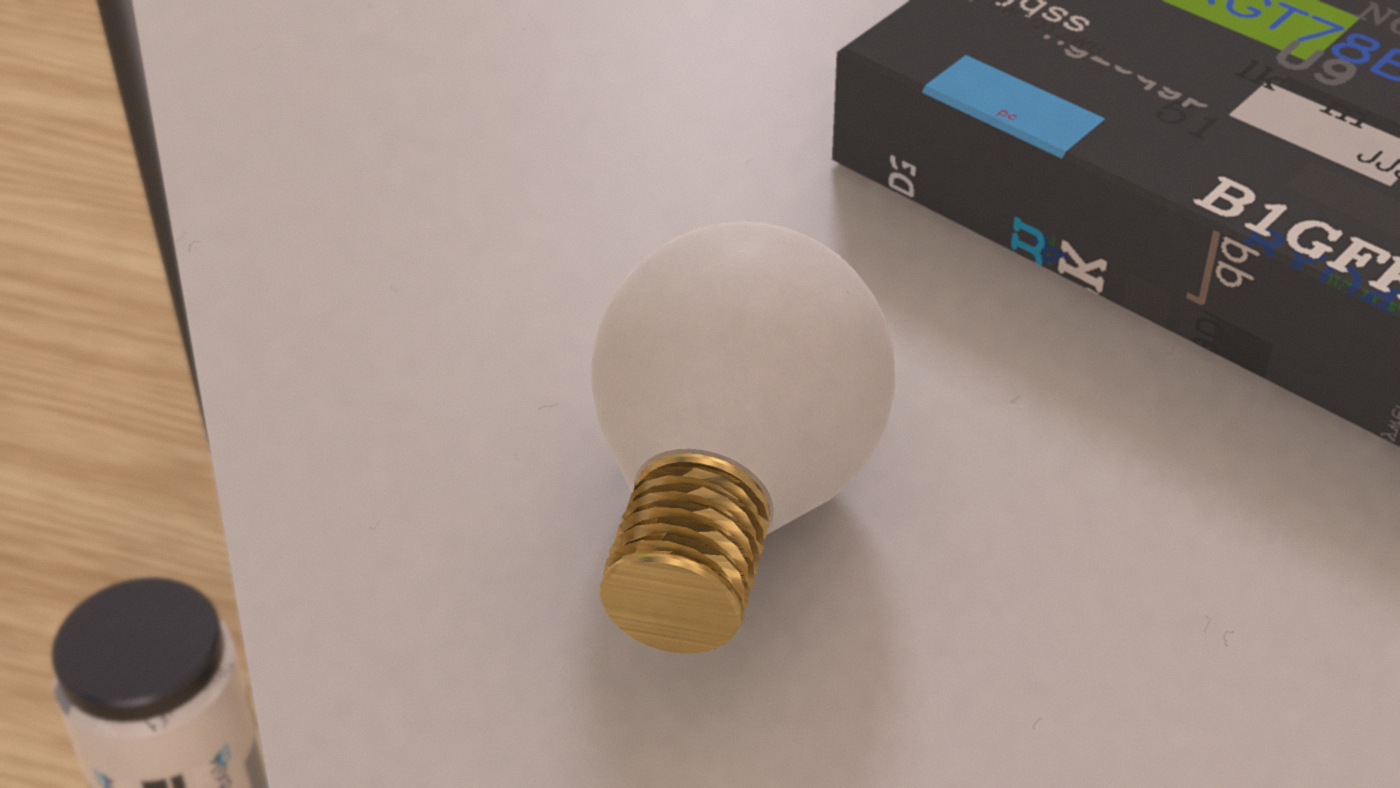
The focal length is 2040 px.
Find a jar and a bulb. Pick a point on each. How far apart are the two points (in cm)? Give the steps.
Jar: at (155, 690), depth ≈ 87.4 cm
Bulb: at (729, 416), depth ≈ 23.6 cm
Offset across the image ≈ 26.7 cm
Depth offset = 87.4 - 23.6 = 63.8 cm
Distance = sqrt(offset across the image^2 + depth offset^2) = sqrt(26.7^2 + 63.8^2) = 69.2 cm
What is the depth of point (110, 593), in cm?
91.3
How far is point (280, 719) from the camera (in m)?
0.242
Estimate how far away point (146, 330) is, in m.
1.222
